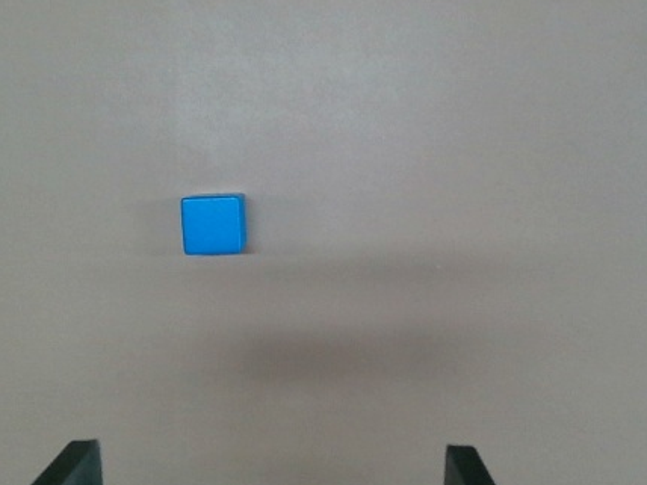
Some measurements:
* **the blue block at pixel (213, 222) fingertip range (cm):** 35.3
